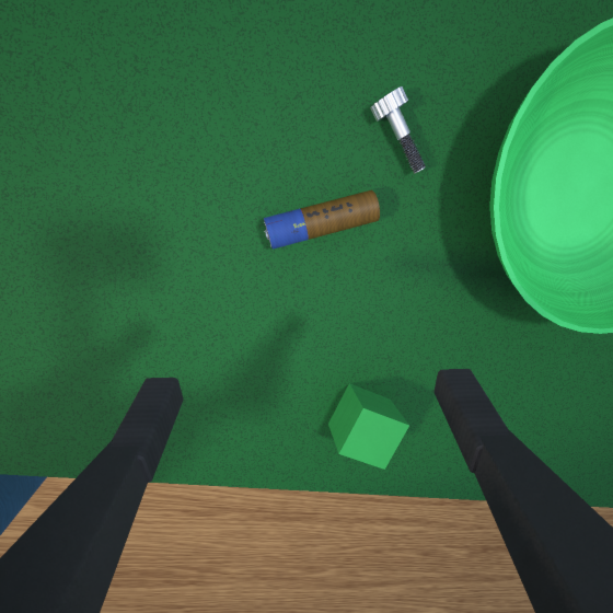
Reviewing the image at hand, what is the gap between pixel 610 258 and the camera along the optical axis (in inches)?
9.50

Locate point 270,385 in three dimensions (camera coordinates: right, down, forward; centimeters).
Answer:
(-2.4, 5.3, 23.9)

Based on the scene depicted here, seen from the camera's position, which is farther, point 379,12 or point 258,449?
point 258,449

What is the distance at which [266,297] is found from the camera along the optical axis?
224 mm

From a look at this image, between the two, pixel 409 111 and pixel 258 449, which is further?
pixel 258 449

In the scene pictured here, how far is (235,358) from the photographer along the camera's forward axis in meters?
0.231

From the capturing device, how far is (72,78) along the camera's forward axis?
0.600 ft

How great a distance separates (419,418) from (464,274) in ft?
0.356

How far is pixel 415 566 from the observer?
1125 mm

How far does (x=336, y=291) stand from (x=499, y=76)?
0.160 meters

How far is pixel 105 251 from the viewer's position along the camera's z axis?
0.205 m

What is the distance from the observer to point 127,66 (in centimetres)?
18.5

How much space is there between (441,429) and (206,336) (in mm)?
184

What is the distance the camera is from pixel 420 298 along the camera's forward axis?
239mm

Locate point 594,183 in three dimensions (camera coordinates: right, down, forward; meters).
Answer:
(0.187, -0.080, 0.232)

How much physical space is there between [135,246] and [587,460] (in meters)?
0.377
